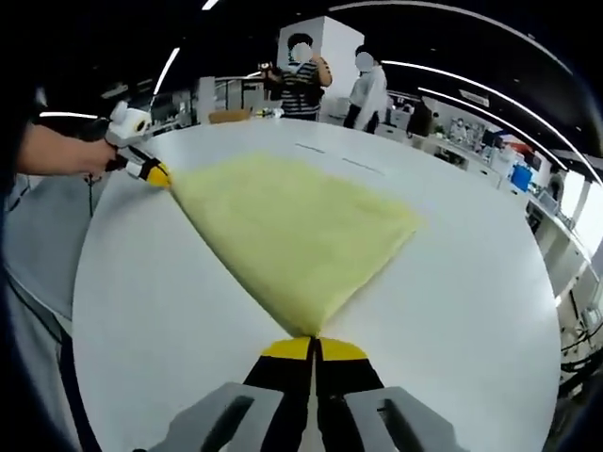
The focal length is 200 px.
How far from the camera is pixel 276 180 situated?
288mm

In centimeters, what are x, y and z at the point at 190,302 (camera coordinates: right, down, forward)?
(-8.6, 4.4, 12.3)

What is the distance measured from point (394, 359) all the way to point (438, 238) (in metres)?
0.174

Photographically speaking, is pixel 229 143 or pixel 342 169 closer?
pixel 342 169

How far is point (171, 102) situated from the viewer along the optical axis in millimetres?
3389

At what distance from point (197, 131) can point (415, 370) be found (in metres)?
1.260

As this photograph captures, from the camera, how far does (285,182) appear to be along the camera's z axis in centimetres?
28.3

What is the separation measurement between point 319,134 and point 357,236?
66.9 cm

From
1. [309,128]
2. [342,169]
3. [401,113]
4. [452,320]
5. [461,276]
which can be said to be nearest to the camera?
[452,320]

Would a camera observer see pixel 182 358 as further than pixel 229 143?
No

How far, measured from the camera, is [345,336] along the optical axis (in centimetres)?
11.7

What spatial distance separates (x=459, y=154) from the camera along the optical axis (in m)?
1.501

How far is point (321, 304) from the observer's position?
0.127 metres

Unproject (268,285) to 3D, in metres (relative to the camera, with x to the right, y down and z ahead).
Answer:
(-0.030, 0.031, 0.142)

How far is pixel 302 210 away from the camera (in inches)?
8.65

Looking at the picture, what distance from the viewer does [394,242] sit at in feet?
0.636

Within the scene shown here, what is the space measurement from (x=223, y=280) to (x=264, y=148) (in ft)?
1.410
